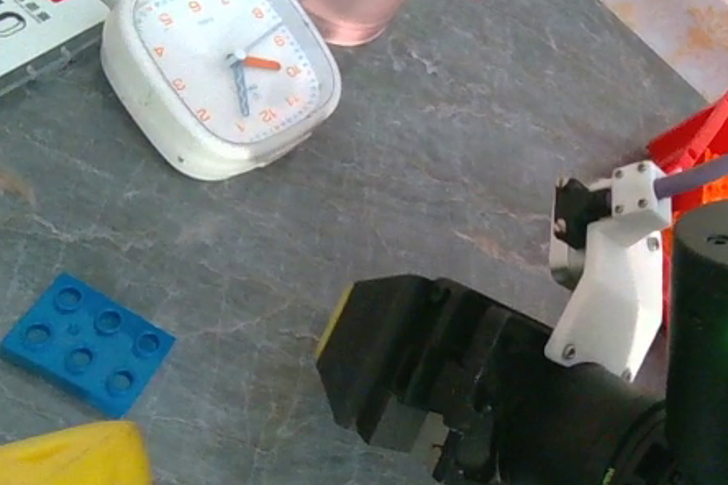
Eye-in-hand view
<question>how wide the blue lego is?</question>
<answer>3.4 centimeters</answer>
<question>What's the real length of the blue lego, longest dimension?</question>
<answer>4.7 centimeters</answer>
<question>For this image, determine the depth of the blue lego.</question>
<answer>23.0 centimeters</answer>
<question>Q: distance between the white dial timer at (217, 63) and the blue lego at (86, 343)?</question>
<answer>13.3 centimeters</answer>
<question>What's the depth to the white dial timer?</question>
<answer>29.2 centimeters</answer>
